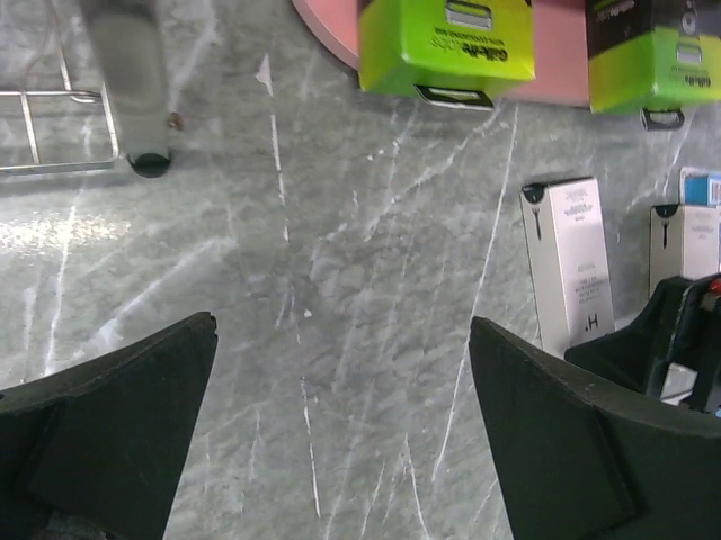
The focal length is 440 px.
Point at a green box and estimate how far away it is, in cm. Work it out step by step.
Location: (452, 53)
Opposite edges: (361, 53), (532, 53)
Size in the image = 532 - 361 = 171 px
True size ~ 10.7 cm
Distance = focal length * true size / size in the image = 440 * 10.7 / 171 = 27.5 cm
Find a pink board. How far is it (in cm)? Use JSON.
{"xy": [331, 19], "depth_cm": 27.5}
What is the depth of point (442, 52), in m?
0.25
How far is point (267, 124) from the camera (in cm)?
28.9
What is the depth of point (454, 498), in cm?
36.2
